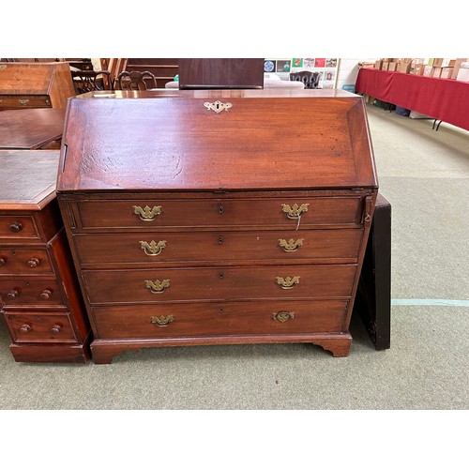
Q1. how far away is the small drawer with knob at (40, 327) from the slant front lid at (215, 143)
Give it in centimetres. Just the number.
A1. 109

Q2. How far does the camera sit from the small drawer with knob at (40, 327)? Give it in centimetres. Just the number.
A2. 192

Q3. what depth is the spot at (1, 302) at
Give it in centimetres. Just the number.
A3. 187

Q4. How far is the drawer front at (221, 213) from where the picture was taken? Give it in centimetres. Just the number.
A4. 170

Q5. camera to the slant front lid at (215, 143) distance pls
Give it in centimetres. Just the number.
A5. 170

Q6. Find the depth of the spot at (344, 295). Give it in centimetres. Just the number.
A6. 191

